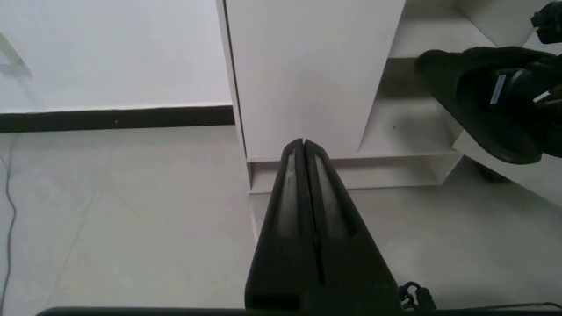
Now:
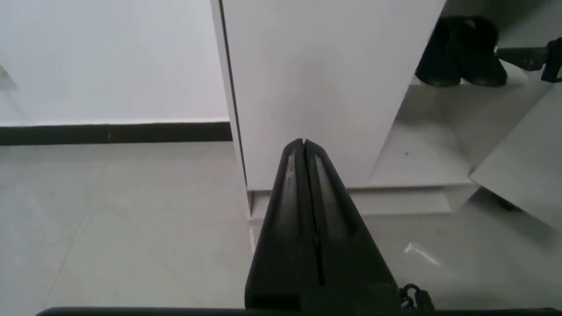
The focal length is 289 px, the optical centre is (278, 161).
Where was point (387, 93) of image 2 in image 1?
[370, 62]
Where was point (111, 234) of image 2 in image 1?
[121, 210]
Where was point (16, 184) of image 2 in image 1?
[30, 167]
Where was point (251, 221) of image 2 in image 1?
[251, 195]
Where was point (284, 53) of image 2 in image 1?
[277, 25]
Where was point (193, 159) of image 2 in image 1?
[196, 141]
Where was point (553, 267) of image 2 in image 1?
[530, 230]
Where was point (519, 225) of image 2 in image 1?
[500, 194]
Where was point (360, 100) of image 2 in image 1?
[346, 69]
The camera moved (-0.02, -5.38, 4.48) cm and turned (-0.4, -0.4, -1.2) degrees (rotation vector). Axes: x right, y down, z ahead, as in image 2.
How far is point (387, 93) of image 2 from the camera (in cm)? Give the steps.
Same point in image 1: (370, 62)
Lens distortion: small
With the camera's turn undone = (370, 62) rotated by (0.4, 0.4, 1.2) degrees = (375, 61)
Shift in y = 61 - 93 = -32 px
Pixels from centre = 61 - 161 = -100 px
Depth = (focal length * move down - pixels from centre * move ahead) / shift = (289 * (-5.38) - (-100) * 4.48) / (-32) = (-1554.82 - (-448)) / (-32) = -1106.82 / (-32) = 34.6 cm
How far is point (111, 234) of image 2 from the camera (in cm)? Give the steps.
Same point in image 1: (121, 210)
Lens distortion: small
With the camera's turn undone = (121, 210) rotated by (0.4, 0.4, 1.2) degrees = (123, 204)
Shift in y = 204 - 234 = -30 px
Pixels from centre = 204 - 161 = 43 px
Depth = (focal length * move down - pixels from centre * move ahead) / shift = (289 * (-5.38) - 43 * 4.48) / (-30) = (-1554.82 - 192.64) / (-30) = -1747.46 / (-30) = 58.2 cm
